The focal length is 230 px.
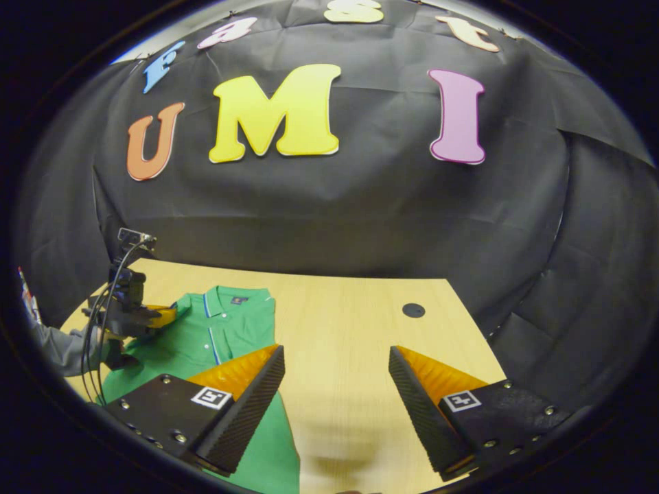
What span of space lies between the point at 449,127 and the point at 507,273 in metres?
0.521

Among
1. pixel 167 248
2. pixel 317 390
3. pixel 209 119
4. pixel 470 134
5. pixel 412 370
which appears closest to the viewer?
pixel 412 370

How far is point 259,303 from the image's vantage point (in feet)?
1.531

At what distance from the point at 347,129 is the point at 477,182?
349 mm

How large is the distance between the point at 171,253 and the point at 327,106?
0.719 metres

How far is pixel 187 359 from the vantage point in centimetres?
29.5

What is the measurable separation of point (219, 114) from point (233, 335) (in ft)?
2.023

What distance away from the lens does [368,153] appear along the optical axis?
450 millimetres

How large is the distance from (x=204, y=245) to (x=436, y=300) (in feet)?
2.219

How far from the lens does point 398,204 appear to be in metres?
0.494

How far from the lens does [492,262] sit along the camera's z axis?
0.523 meters

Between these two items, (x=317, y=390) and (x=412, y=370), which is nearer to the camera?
(x=412, y=370)

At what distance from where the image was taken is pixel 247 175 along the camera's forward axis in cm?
50.6

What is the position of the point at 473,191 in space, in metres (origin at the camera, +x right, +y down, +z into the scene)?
(0.357, -0.160, 0.447)

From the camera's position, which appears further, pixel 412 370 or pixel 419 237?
pixel 419 237

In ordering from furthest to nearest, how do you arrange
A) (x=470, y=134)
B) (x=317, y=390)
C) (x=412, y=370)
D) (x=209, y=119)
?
1. (x=209, y=119)
2. (x=470, y=134)
3. (x=317, y=390)
4. (x=412, y=370)

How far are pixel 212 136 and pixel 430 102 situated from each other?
1.852ft

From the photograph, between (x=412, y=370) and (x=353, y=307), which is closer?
(x=412, y=370)

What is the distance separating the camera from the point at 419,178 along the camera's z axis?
1.503 ft

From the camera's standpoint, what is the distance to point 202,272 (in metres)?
0.598

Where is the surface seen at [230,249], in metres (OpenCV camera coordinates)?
(-0.292, 0.006, 0.603)

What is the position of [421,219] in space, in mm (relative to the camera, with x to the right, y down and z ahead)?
(225, -77, 503)

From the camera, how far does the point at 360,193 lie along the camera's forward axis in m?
0.493
